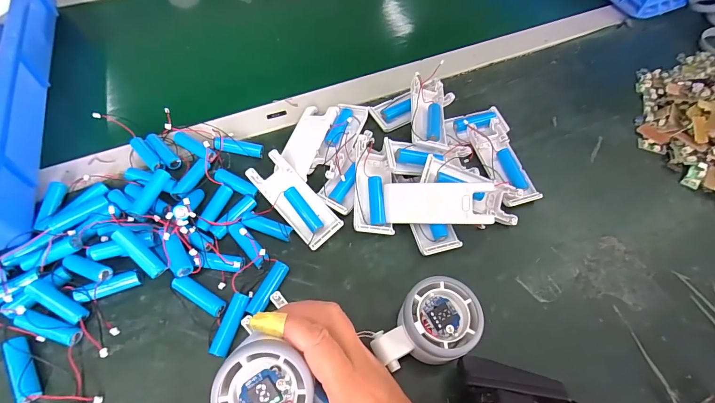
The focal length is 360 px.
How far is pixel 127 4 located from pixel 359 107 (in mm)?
417

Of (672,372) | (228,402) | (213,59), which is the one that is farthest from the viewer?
(213,59)

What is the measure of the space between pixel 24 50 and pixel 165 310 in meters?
0.317

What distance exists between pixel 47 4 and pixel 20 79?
18.1 cm

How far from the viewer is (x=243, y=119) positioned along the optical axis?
415mm

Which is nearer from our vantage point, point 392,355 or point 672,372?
point 392,355

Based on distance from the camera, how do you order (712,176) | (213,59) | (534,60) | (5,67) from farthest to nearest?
(213,59) → (534,60) → (712,176) → (5,67)

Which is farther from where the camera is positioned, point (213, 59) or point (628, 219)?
point (213, 59)

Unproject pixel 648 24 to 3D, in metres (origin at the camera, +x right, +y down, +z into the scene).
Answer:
(0.429, -0.261, 0.525)

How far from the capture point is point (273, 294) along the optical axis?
310 millimetres

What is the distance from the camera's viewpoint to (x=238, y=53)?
636 millimetres

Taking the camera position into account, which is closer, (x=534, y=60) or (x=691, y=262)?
(x=691, y=262)

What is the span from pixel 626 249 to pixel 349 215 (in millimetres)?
277

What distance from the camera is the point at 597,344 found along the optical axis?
1.012 feet

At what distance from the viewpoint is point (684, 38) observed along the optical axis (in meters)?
0.515

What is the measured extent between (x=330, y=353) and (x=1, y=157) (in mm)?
320

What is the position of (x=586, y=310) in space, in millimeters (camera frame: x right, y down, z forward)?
(208, 99, 323)

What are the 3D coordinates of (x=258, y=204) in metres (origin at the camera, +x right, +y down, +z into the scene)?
(-0.101, 0.003, 0.362)

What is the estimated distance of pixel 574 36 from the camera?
519 millimetres

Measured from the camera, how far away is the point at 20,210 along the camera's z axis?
32.4 cm

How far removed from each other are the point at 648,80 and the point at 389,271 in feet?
1.461

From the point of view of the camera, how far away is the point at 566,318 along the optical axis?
318 millimetres

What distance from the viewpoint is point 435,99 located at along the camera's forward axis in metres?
0.424
